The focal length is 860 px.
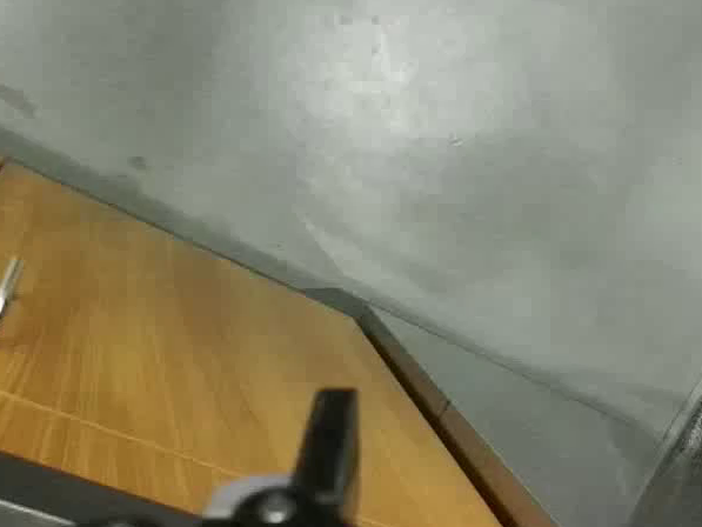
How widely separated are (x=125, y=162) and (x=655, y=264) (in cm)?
81.5

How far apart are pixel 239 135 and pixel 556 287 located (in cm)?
53.2

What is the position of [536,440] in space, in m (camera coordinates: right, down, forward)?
(0.194, 0.185, 0.879)

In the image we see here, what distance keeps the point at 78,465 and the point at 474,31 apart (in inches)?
36.05

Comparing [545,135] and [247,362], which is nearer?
[247,362]

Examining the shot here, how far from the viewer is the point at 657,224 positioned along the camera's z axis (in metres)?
1.343

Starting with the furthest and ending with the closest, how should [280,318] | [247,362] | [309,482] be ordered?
[280,318] > [247,362] > [309,482]

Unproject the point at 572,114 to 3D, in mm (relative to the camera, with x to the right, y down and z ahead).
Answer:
(325, -218, 1260)

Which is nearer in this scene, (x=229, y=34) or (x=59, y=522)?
(x=59, y=522)

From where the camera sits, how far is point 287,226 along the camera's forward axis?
120.9 cm

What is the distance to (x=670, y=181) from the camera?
4.360ft

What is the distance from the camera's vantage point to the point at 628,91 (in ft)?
4.171

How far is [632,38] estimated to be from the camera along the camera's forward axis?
4.113ft

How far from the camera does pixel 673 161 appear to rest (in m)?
1.320

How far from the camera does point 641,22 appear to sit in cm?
125.0

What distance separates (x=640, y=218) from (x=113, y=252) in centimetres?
82.6

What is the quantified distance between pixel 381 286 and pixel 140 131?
1.267 feet

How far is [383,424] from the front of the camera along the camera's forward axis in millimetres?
748

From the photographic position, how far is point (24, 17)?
107.7 centimetres

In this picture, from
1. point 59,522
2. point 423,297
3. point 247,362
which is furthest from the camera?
point 423,297

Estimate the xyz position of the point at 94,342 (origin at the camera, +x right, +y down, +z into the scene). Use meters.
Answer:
(-0.176, 0.056, 0.615)

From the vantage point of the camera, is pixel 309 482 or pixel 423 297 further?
pixel 423 297

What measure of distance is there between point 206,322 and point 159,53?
45.5cm
